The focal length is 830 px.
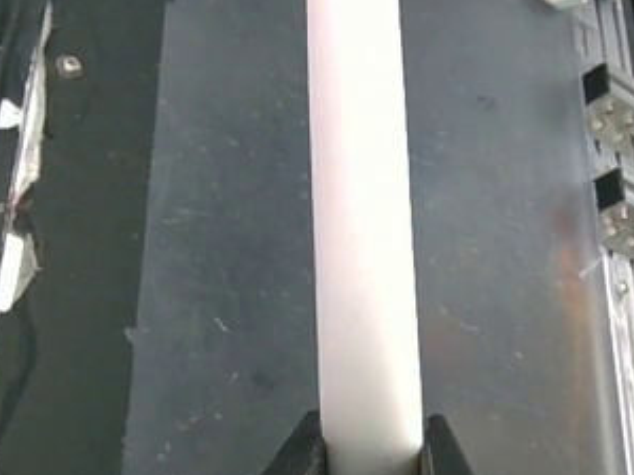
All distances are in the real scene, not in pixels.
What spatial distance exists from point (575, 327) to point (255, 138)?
0.947 ft

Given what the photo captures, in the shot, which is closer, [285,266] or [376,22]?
[376,22]

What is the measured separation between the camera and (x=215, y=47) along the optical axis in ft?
1.650

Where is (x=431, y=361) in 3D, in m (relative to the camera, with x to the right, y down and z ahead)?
(0.071, 0.077, 0.510)

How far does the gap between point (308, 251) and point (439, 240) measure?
113 mm

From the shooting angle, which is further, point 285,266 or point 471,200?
point 471,200

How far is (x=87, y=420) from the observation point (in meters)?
0.373

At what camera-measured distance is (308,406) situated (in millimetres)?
442

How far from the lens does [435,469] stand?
0.110 meters

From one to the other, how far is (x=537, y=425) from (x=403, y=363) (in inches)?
17.98

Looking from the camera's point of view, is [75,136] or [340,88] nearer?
[340,88]

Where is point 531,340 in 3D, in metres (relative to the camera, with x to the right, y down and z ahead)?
(0.152, 0.073, 0.576)

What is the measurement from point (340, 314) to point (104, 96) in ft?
1.144

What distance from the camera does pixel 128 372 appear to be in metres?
0.393

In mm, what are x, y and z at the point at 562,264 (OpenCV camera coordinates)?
(191, 20, 633)

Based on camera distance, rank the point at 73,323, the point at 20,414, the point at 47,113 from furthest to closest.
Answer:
the point at 47,113, the point at 73,323, the point at 20,414

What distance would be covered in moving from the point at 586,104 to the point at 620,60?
0.342 feet

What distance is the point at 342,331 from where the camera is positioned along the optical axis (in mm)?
126

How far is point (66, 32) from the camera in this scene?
0.449m

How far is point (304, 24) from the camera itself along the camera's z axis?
55.5 cm

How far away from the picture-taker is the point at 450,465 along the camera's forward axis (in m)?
0.111

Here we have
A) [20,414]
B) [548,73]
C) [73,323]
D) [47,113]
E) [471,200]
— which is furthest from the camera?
[548,73]

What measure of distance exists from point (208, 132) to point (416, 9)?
0.234 metres
